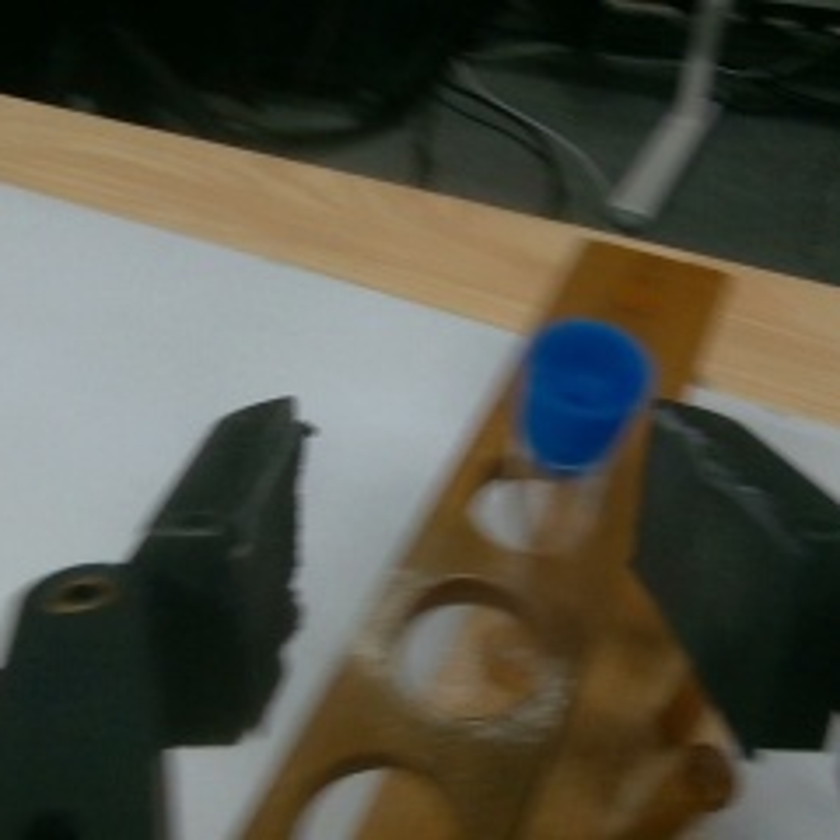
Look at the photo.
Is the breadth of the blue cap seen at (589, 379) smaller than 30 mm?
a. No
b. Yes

b.

